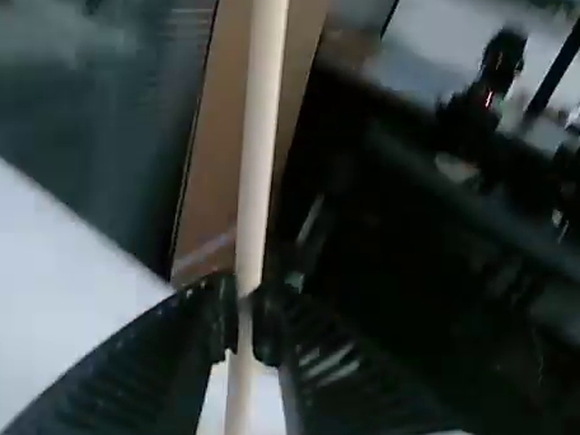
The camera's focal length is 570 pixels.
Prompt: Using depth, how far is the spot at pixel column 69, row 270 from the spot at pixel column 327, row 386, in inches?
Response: Roughly 17.9 inches.

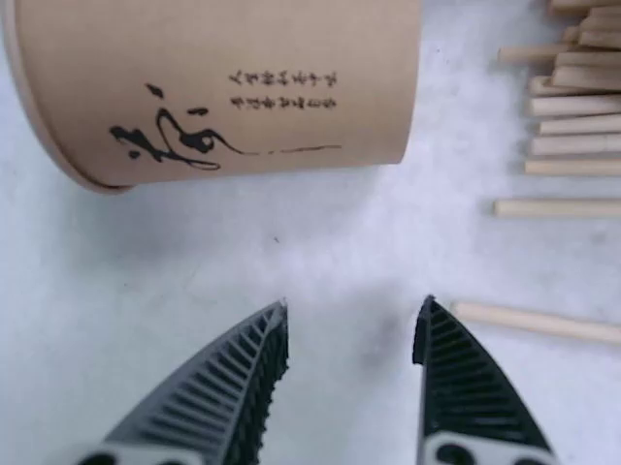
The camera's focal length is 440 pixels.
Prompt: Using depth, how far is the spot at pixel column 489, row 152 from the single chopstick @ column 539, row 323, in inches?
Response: Roughly 2.3 inches.

